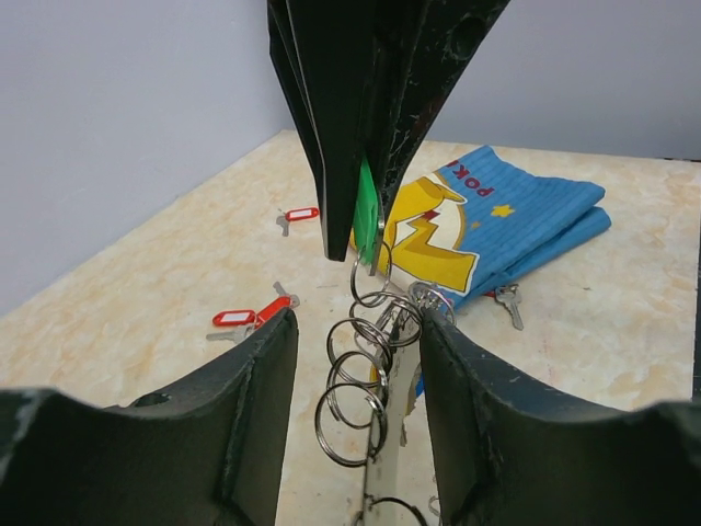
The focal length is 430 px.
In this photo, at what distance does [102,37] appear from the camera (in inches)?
22.31

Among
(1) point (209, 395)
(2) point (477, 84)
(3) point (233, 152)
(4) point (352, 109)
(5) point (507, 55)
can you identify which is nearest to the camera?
(1) point (209, 395)

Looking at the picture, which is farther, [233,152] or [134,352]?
[233,152]

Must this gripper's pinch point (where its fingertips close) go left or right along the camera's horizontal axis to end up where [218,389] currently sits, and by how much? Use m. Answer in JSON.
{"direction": "left", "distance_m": 0.027}

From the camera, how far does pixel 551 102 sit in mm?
652

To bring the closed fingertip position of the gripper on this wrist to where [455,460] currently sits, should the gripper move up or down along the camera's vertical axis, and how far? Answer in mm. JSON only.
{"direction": "down", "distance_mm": 25}

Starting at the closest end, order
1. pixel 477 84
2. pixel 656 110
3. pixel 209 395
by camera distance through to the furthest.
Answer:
1. pixel 209 395
2. pixel 656 110
3. pixel 477 84

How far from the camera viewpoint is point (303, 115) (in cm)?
13.5

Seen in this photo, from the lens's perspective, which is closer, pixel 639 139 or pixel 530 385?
pixel 530 385

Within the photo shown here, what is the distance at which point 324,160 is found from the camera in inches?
4.41

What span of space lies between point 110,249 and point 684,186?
0.763m

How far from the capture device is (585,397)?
322 mm

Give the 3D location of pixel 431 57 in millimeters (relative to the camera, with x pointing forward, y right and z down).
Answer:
(94, 16, -45)

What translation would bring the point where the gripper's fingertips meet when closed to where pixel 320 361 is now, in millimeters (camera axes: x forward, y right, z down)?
(245, -34, 70)

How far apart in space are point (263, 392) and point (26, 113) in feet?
1.985

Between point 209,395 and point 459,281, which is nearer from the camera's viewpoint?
point 209,395

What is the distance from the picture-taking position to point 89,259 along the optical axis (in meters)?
0.612

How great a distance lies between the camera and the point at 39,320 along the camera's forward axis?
517 millimetres

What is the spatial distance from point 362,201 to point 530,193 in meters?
0.433

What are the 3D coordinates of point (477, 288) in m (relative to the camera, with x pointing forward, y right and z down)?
(0.401, 0.113, 0.023)

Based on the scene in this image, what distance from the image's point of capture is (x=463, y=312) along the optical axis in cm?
40.8

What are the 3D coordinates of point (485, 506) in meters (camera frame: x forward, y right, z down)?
(0.073, 0.022, 0.042)

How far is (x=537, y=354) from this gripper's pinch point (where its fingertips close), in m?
0.265

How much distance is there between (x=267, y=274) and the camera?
509 mm

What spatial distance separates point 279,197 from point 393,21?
57.9cm

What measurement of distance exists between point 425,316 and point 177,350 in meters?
0.366

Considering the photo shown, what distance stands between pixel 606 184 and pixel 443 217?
0.221 metres
